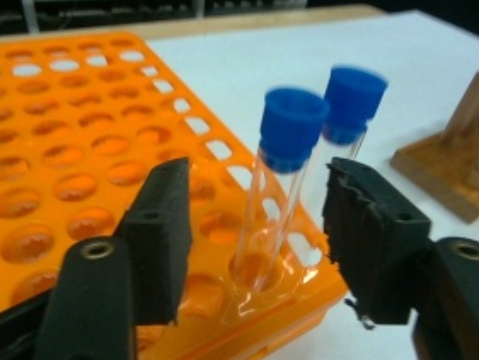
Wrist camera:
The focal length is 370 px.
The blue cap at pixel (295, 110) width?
1.5 centimetres.
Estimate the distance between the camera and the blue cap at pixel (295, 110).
9.4 centimetres.
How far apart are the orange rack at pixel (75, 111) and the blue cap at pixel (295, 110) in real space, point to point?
14.2 centimetres.
